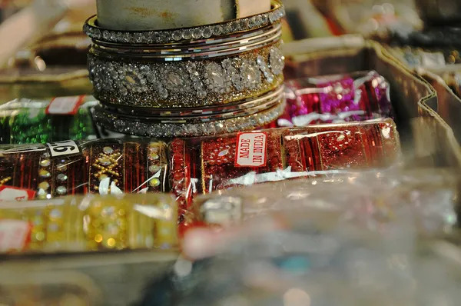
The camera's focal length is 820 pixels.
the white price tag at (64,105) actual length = 17 millimetres
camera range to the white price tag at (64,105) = 338 millimetres
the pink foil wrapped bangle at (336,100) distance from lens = 345 millimetres
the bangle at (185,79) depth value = 277 millimetres
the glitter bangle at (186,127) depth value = 283 millimetres
